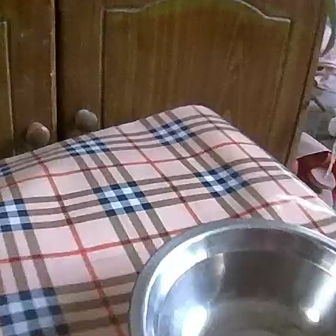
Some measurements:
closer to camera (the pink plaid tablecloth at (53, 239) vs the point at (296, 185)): the pink plaid tablecloth at (53, 239)
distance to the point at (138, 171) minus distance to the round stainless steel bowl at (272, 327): 15 cm
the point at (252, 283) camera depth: 27 cm
